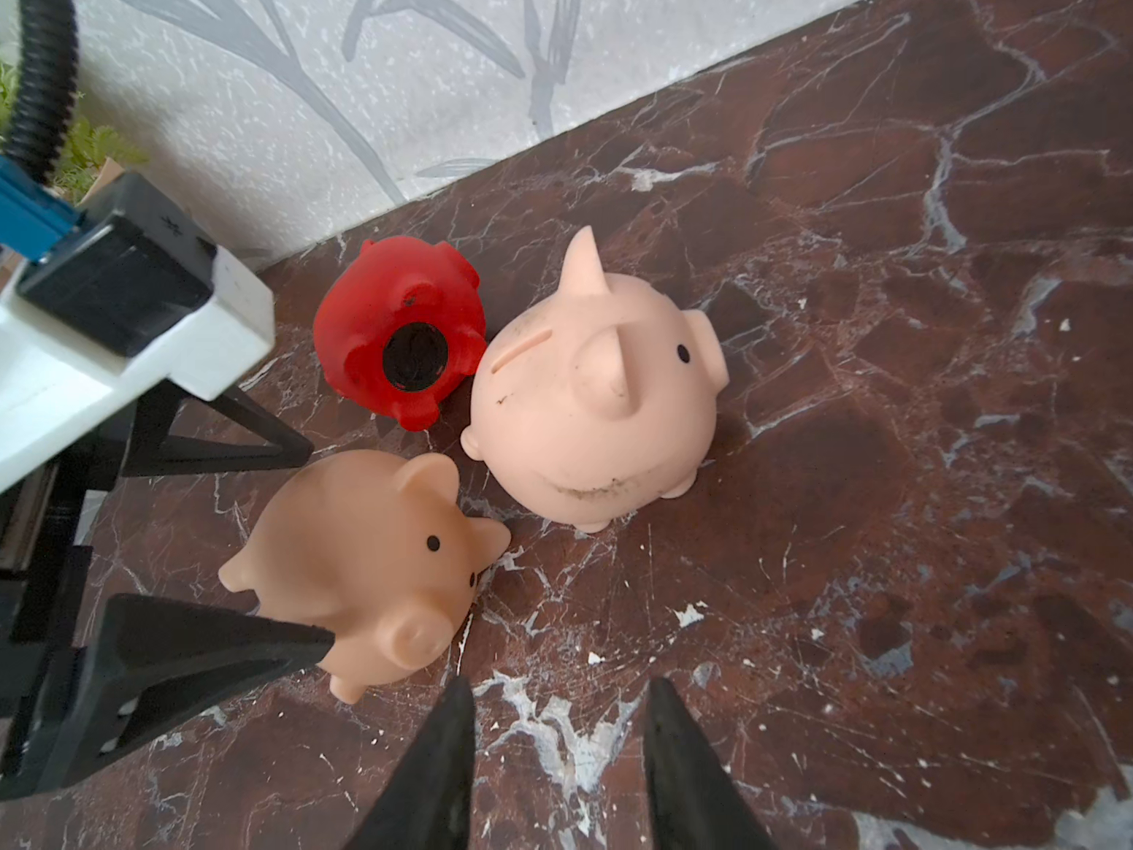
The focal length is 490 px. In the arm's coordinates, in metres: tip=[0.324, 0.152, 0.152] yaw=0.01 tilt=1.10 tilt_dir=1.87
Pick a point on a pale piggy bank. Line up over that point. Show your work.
Pale piggy bank: pixel (590, 397)
Where the gripper would land: (728, 727)
Offset right in the image ≈ -0.011 m
Offset up in the image ≈ 0.095 m
Image right, in the arm's axes = (cos(yaw), sin(yaw)) = (cos(0.01), sin(0.01)) = (1.000, 0.010)
Image up, in the arm's axes = (-sin(yaw), cos(yaw)) = (-0.010, 1.000)
Move = offset right * image right + offset up * image up = -0.011 * (1.000, 0.010) + 0.095 * (-0.010, 1.000) = (-0.012, 0.095) m
Target = tip + move = (0.324, 0.152) + (-0.012, 0.095) = (0.312, 0.247) m
Distance to move = sqrt((-0.012)^2 + 0.095^2) = 0.096 m
Lined up before moving (within 0.02 m)? 0.096 >= 0.02, so no
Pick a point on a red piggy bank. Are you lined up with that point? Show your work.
Red piggy bank: pixel (399, 322)
Where the gripper would land: (728, 727)
Offset right in the image ≈ -0.145 m
Offset up in the image ≈ 0.198 m
Image right, in the arm's axes = (cos(yaw), sin(yaw)) = (cos(0.01), sin(0.01)) = (1.000, 0.010)
Image up, in the arm's axes = (-sin(yaw), cos(yaw)) = (-0.010, 1.000)
Move = offset right * image right + offset up * image up = -0.145 * (1.000, 0.010) + 0.198 * (-0.010, 1.000) = (-0.147, 0.197) m
Target = tip + move = (0.324, 0.152) + (-0.147, 0.197) = (0.177, 0.349) m
Distance to move = sqrt((-0.147)^2 + 0.197^2) = 0.246 m
Lined up (within 0.02 m)? 0.246 >= 0.02, so no
